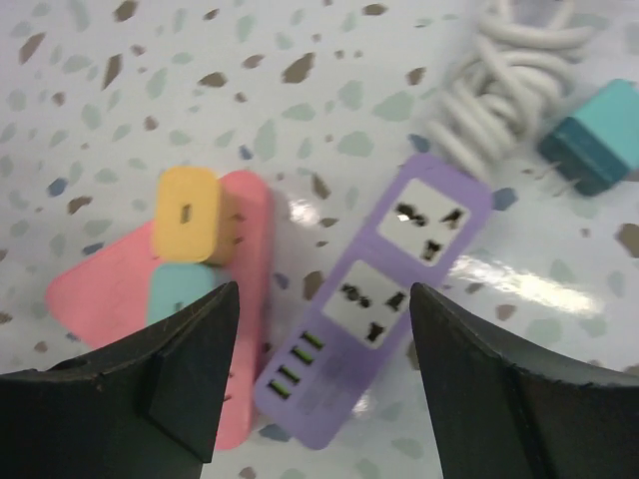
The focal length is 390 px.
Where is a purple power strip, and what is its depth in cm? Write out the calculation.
Pixel: (429, 215)
Opposite edges: (281, 426), (459, 172)
Apparent size = √((459 − 281)² + (426 − 172)²) = 310 px
Actual size ≈ 15.5 cm
Depth = focal length × actual size ÷ apparent size = 390 × 15.5 ÷ 310 = 19.5 cm
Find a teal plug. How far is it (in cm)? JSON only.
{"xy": [593, 145], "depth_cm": 19.0}
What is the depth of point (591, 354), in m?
0.206
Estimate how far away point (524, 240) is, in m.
0.217
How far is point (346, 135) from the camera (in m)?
0.240
